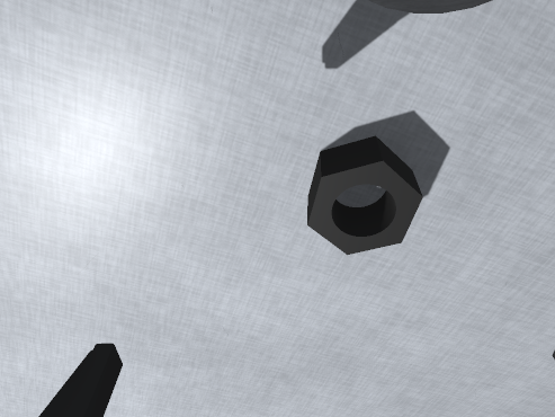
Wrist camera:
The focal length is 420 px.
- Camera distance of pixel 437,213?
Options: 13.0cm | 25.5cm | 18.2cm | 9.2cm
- 18.2cm
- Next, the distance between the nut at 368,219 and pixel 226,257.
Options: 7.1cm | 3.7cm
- 7.1cm
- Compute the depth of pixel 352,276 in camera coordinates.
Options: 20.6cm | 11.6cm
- 20.6cm
